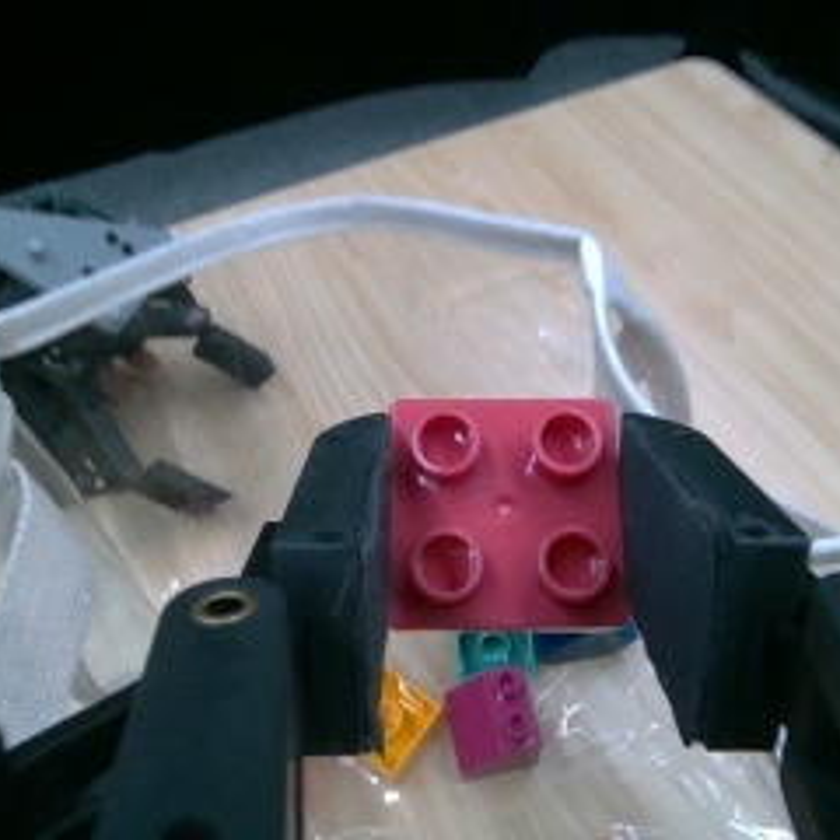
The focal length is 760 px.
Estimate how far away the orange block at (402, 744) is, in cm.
28.0
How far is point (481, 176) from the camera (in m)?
0.521
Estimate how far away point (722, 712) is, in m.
0.076
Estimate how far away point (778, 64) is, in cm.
164.4
